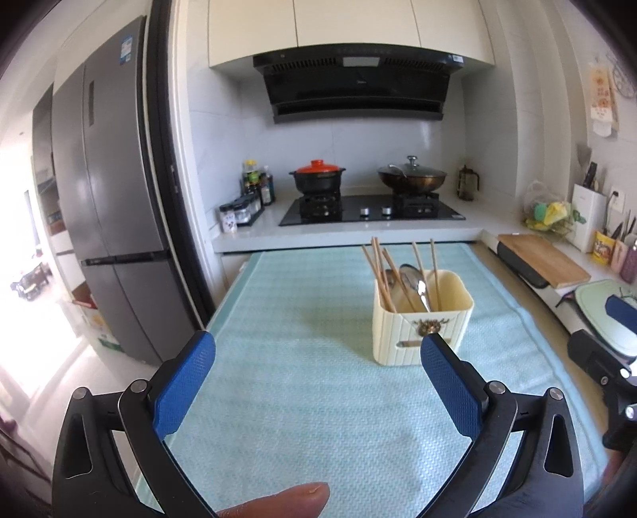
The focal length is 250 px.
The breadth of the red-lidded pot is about 20 centimeters.
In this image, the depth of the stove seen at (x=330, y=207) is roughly 102 centimeters.
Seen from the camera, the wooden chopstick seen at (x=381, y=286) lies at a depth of 42 centimeters.
